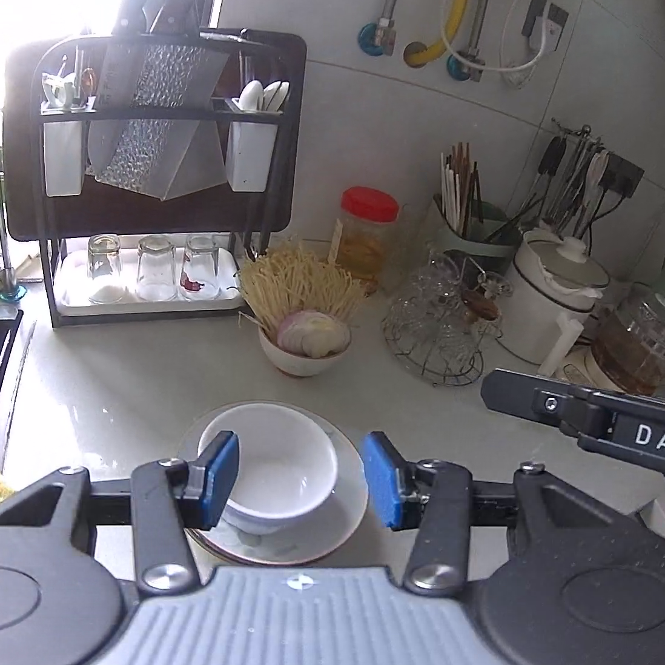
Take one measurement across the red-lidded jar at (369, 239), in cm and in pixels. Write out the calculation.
True span ≈ 8.8 cm
Edges: (335, 230), (388, 244)
Apparent span = √((388 - 335)² + (244 - 230)²) = 55 px
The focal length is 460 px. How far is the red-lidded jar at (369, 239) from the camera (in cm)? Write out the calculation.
Depth = focal length × true span / apparent span = 460 × 8.8 / 55 = 73.6 cm
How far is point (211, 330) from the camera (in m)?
0.62
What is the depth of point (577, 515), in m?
0.08
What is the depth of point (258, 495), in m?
0.41
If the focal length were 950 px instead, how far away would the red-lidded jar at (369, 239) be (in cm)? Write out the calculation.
Depth = focal length × true span / apparent span = 950 × 8.8 / 55 = 152.0 cm
